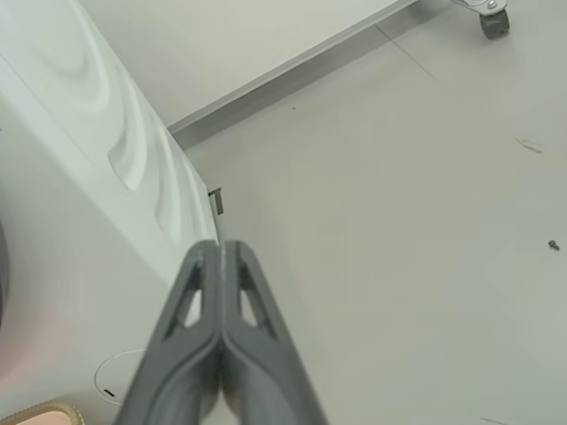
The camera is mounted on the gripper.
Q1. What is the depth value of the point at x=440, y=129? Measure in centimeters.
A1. Around 86 cm

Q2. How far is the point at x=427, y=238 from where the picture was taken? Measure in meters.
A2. Around 0.71 m

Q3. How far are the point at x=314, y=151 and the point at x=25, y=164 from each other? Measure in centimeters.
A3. Around 61 cm

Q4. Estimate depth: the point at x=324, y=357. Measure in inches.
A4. Around 25 in

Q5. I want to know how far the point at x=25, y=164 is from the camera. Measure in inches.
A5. Around 17 in

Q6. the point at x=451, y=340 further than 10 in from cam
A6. Yes

